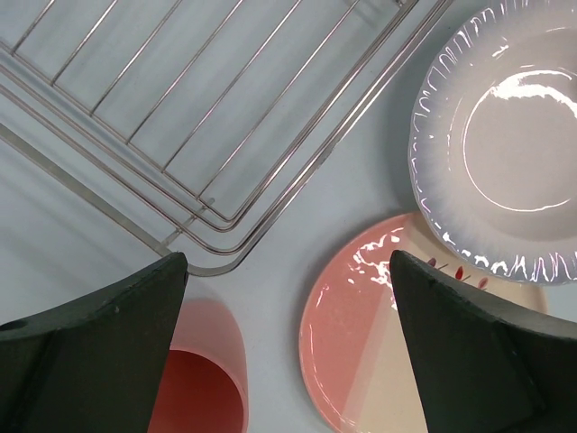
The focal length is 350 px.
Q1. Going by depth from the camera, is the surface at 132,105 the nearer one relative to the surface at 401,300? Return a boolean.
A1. False

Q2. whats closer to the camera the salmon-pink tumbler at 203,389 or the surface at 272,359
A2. salmon-pink tumbler at 203,389

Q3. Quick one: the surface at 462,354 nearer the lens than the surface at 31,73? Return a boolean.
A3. True

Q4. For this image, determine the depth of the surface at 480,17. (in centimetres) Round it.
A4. 25

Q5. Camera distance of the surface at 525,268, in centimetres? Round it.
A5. 28

